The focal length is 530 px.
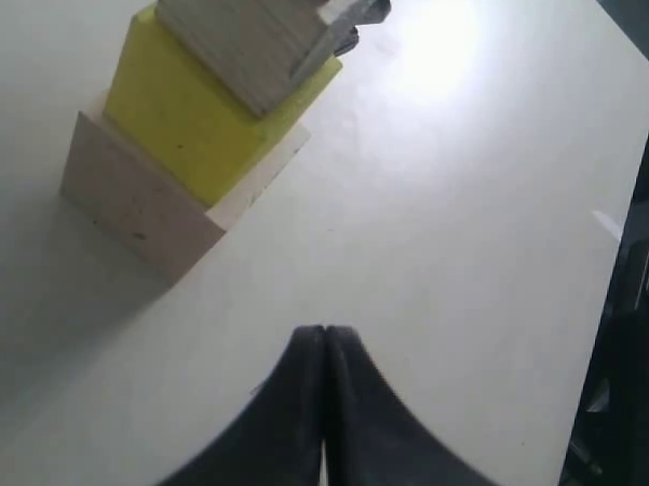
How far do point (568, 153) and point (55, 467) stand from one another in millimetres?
535

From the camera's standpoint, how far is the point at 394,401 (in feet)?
0.285

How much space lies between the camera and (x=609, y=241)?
21.28 inches

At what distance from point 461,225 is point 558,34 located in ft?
1.261

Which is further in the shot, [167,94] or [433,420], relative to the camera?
[433,420]

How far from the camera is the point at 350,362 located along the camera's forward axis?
9.8cm

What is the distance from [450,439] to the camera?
1.156 feet

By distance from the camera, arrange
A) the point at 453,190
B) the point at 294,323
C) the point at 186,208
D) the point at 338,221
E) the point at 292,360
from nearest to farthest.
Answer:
the point at 292,360 → the point at 186,208 → the point at 294,323 → the point at 338,221 → the point at 453,190

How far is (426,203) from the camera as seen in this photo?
1.398ft

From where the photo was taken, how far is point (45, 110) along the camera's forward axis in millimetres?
299

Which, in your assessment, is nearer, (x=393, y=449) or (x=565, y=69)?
(x=393, y=449)

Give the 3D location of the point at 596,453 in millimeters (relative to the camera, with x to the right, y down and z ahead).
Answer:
(262, 202, 525)

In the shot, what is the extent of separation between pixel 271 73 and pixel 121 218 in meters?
0.138

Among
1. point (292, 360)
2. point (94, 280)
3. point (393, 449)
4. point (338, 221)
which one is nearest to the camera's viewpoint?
point (393, 449)

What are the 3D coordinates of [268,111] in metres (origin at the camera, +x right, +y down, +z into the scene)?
(-0.020, -0.046, 0.187)

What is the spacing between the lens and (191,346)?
291mm

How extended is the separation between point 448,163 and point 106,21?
0.934 ft

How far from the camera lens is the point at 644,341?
0.480m

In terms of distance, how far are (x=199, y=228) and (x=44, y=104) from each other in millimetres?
138

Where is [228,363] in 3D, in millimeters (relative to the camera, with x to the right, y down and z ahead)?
(-53, 67, 297)

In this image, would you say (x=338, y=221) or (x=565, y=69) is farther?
(x=565, y=69)

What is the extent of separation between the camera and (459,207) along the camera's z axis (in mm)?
444

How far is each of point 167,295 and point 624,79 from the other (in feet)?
2.276
